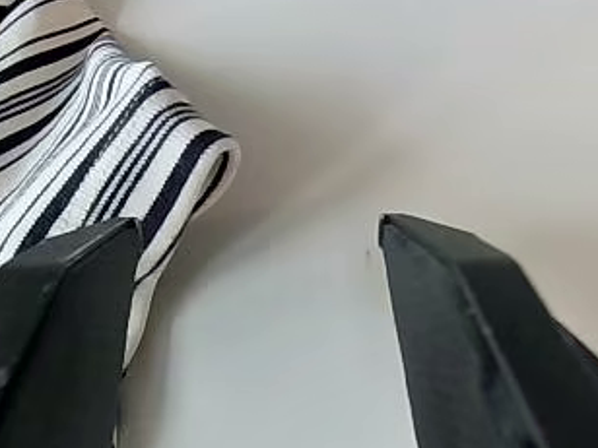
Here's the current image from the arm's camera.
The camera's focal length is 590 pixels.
**How much farther from the viewer is point [387, 142] than point [484, 305]? Tell me briefly.**
Subtracting the depth of point [484, 305] from that of point [387, 142] gives 0.069 m.

**If I'm looking through this camera, how far away is point [142, 185]? Tell me briefly.**
Measured from the camera, point [142, 185] is 0.122 m away.

**Which is closest to the camera between point [61, 260] and point [214, 258]? Tell me briefly.**
Between point [214, 258] and point [61, 260], the nearer to the camera turns out to be point [61, 260].

**i need the depth for point [142, 357]
Tell me briefly.**
The range from the camera to point [142, 357] is 0.130 m.

